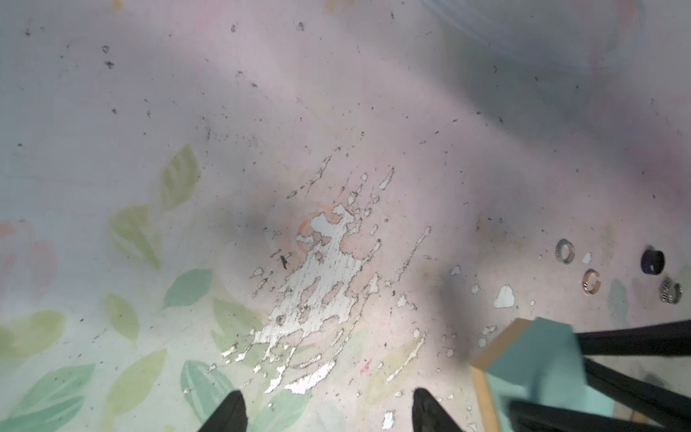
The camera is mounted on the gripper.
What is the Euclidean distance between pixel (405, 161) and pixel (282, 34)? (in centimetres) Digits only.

9.9

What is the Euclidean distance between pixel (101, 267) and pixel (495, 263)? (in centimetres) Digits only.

24.8

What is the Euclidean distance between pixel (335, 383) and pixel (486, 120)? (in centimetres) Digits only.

20.0

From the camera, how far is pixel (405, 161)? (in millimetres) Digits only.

183

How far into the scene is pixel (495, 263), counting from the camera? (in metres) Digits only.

0.211

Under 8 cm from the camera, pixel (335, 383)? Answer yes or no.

No.

